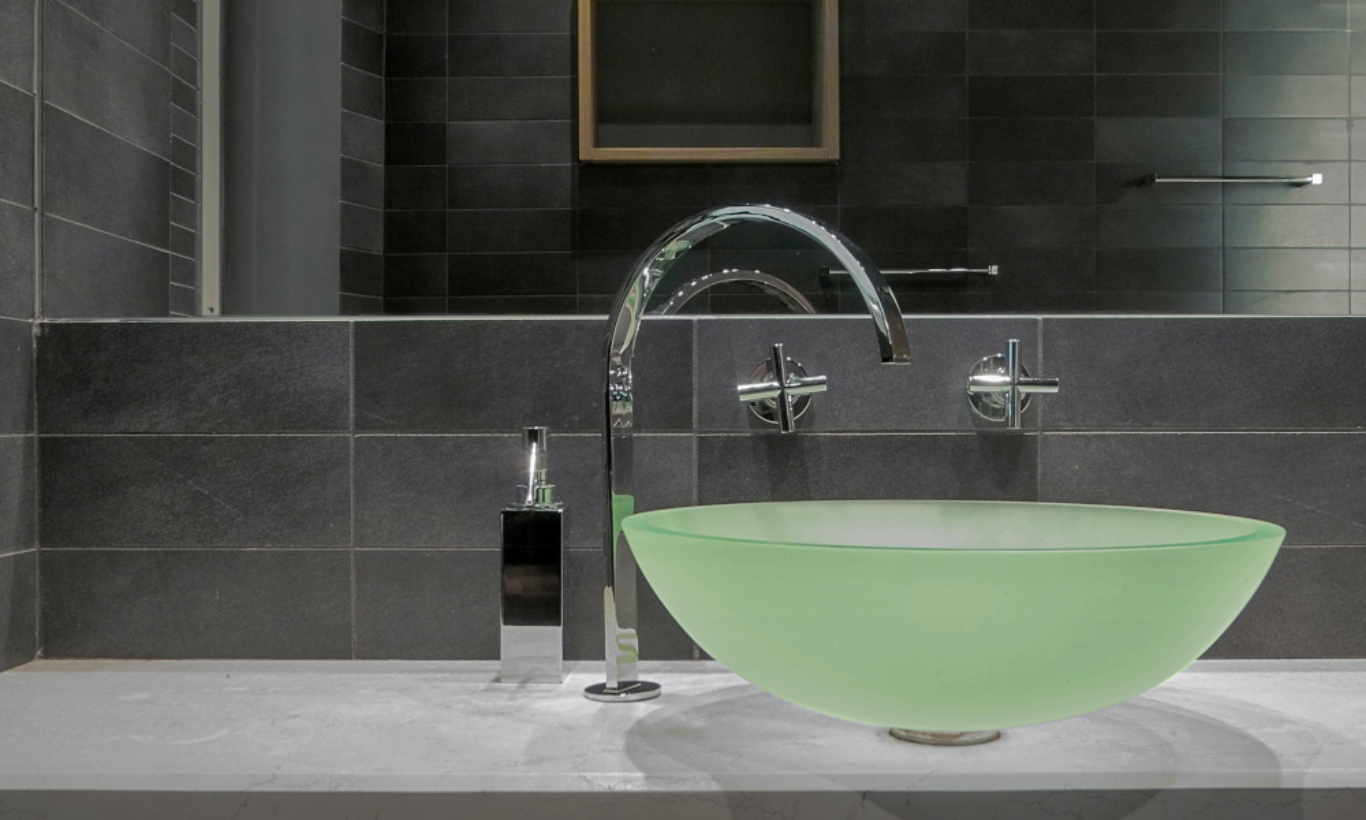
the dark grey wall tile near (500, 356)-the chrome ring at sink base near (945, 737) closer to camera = The chrome ring at sink base.
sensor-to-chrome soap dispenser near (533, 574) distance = 1.28 metres.
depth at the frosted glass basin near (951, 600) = 0.99 metres.
